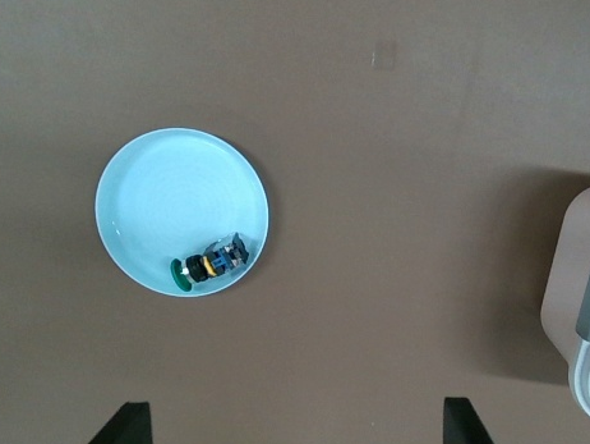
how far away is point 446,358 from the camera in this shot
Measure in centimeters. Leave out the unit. 58.3
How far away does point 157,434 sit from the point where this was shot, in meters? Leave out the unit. 0.624
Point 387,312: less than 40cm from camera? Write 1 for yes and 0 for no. 0
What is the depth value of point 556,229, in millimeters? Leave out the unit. 541
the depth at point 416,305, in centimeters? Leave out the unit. 57.0
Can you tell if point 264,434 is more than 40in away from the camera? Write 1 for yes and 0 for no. 0
